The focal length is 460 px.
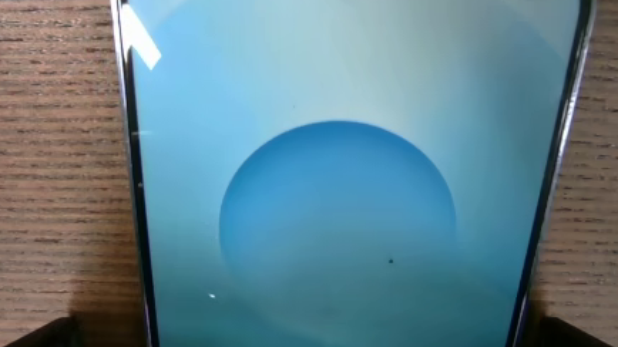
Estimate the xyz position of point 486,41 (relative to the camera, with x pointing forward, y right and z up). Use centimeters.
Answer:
(7.4, 2.8, 2.1)

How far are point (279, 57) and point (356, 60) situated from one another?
0.49 inches

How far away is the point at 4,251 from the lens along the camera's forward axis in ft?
0.30

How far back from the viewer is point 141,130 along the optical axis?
0.08 m

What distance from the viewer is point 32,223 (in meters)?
0.09

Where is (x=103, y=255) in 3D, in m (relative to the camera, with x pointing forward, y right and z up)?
(0.093, -0.042, -0.017)

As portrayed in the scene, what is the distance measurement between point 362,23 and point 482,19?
19 millimetres

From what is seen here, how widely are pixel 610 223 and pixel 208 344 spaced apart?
0.275ft

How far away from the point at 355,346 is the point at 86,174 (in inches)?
2.46

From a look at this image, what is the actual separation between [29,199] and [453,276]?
8.3 cm

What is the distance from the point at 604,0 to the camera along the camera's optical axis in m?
0.08

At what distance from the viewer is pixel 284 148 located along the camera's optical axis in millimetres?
80

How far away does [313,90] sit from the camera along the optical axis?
0.252 ft

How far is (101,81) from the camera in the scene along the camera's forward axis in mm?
82

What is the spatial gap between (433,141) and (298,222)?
0.03 meters

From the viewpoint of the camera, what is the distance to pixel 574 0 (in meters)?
0.07

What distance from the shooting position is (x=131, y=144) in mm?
82

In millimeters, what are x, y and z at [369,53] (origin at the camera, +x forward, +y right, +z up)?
(75, 10, 19)
